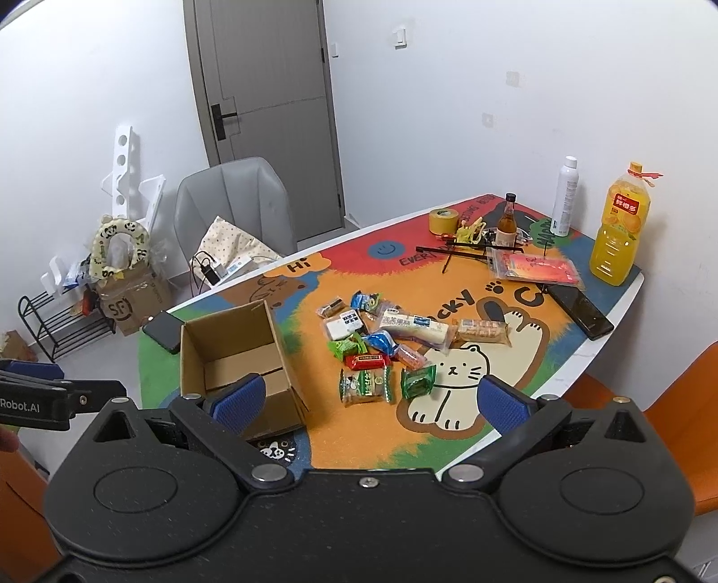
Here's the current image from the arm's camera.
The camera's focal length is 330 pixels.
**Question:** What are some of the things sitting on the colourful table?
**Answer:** There is an open cardboard box, several wrapped snacks, a roll of tape, some bottles and a phone-like black object.

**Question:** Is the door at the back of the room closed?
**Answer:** Yes, the door at the back is closed.

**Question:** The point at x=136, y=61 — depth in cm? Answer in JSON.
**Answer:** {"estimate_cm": 123.0}

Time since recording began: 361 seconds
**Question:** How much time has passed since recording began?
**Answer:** 361 seconds have passed since recording began.

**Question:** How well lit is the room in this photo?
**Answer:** Brightly and evenly lit

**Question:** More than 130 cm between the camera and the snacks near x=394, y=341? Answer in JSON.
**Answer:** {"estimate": false}

